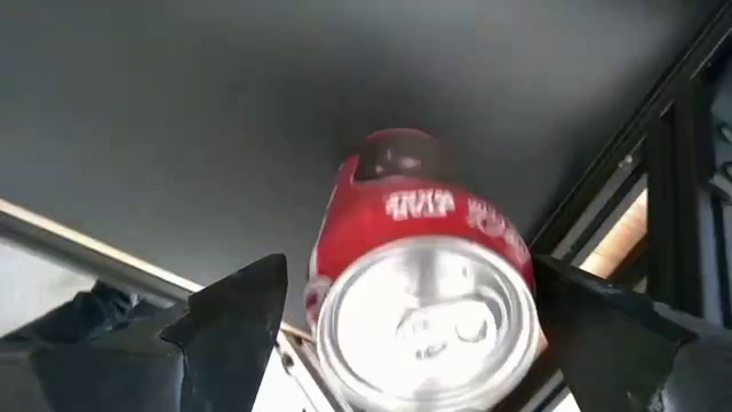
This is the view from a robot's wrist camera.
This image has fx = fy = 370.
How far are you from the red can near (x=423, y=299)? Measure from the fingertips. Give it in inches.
1.1

